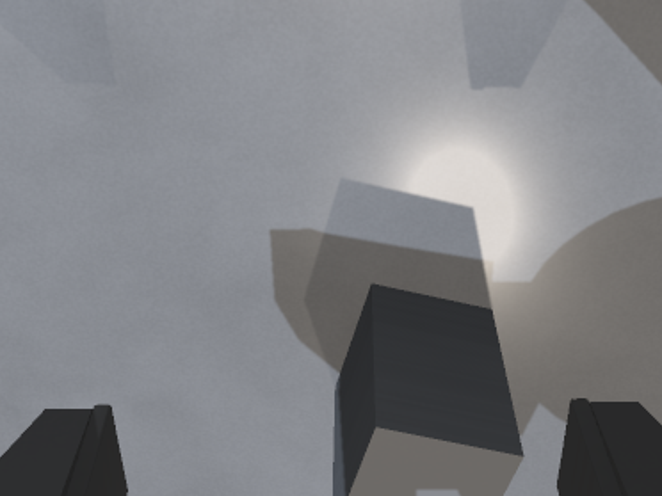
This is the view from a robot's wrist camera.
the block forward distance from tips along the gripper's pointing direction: 0.019 meters
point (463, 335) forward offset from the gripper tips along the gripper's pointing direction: 0.044 meters
